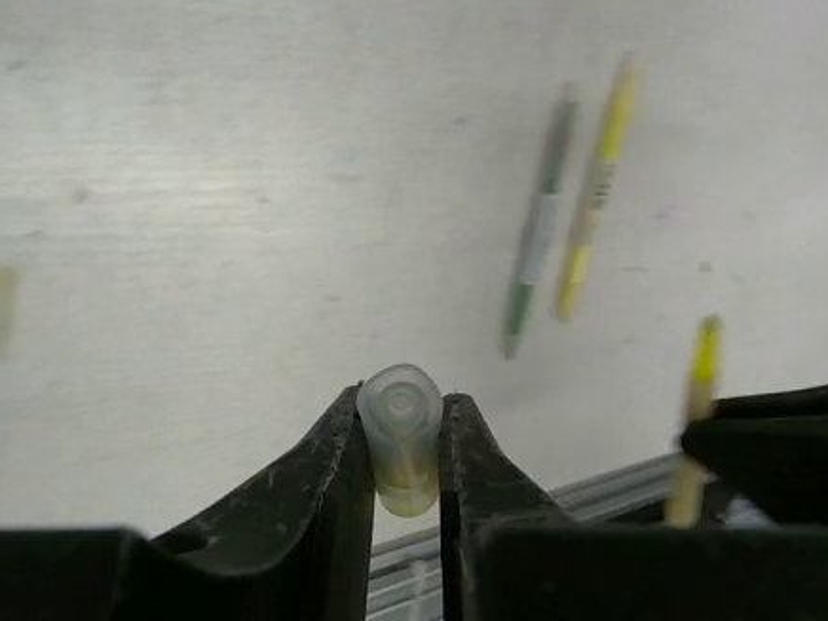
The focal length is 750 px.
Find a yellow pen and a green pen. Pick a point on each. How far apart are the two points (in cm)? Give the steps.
Yellow pen: pixel (618, 109), depth ≈ 37.7 cm
Green pen: pixel (542, 217), depth ≈ 37.6 cm
Offset across the image ≈ 6.7 cm
Depth offset = 37.7 − 37.6 = 0.1 cm
Distance = √(offset across the image² + depth offset²) = √(6.7² + 0.1²) = 6.7 cm
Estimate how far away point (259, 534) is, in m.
0.078
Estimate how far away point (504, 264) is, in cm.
38.2
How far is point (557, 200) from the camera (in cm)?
38.4
